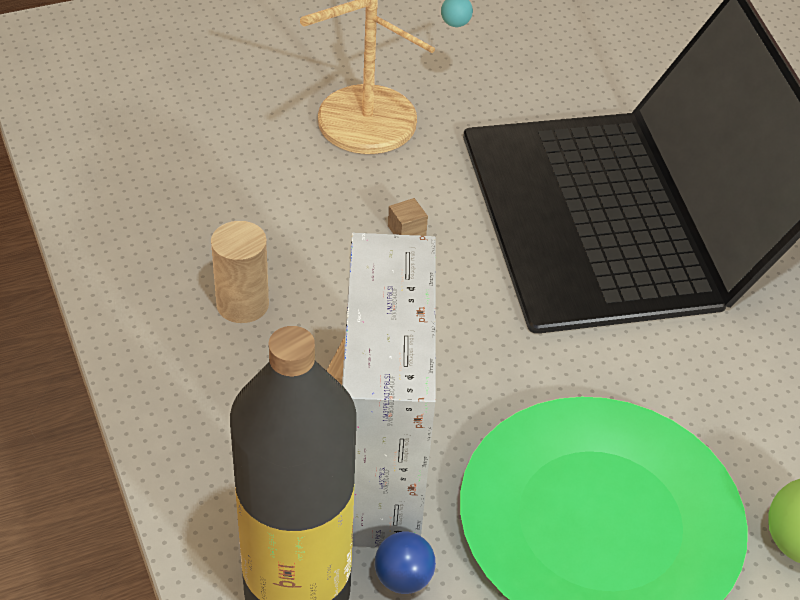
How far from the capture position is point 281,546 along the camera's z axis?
37.51 inches

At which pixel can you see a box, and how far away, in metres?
[390,380], 0.972 metres

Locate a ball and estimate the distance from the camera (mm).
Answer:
(405,562), 1048 mm

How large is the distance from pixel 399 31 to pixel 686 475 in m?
0.536

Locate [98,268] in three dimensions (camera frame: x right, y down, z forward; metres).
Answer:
(-0.303, -0.032, 1.313)

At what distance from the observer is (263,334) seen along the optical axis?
1264mm

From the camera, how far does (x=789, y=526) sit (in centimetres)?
108.2

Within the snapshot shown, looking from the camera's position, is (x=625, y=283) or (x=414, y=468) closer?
(x=414, y=468)

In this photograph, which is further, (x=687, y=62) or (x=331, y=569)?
(x=687, y=62)

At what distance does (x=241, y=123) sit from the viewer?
147.4cm

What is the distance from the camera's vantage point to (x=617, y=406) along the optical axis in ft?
3.949

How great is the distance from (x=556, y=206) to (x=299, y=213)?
27.2cm

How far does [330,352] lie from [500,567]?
28.3 centimetres

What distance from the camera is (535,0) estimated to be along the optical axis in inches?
65.41

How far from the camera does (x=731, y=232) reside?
131.7 cm

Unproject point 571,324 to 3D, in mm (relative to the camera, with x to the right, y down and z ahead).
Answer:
(168, 24, 1278)

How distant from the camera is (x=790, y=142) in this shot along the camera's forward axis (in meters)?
1.273

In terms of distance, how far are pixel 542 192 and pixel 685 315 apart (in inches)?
8.28

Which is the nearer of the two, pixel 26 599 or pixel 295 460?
pixel 295 460
